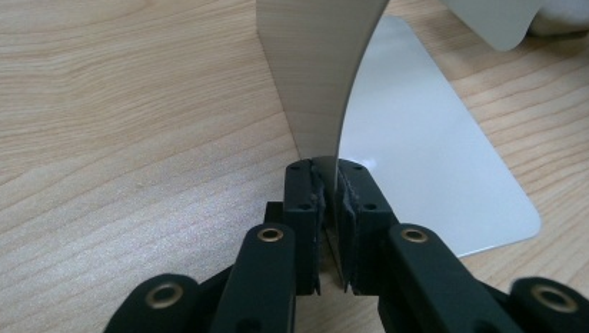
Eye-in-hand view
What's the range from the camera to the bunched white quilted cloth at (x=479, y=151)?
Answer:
Bunched white quilted cloth not found
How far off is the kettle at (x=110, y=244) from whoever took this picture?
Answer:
Not found
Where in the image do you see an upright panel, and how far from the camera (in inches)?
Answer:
(x=315, y=67), 3.3 inches
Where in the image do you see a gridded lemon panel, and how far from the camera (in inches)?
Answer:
Gridded lemon panel not found
